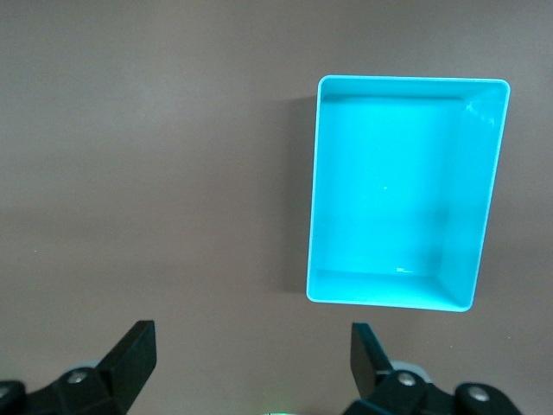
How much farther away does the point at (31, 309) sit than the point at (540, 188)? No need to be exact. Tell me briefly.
Something like 0.13 m.
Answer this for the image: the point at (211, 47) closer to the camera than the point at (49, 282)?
yes
